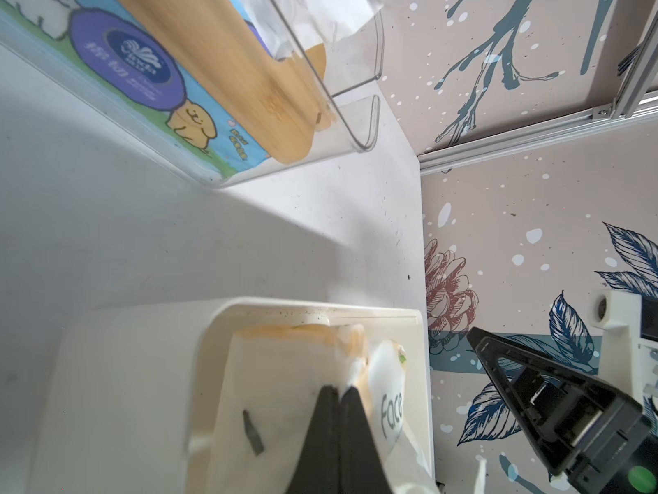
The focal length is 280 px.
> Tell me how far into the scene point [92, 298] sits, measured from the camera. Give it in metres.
0.129 m
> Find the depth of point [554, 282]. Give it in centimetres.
56.8 cm
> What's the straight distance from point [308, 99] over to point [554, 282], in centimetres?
65.5 cm
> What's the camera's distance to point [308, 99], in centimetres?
16.6 cm
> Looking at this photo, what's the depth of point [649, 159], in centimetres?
51.8 cm
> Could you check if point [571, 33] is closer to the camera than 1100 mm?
yes
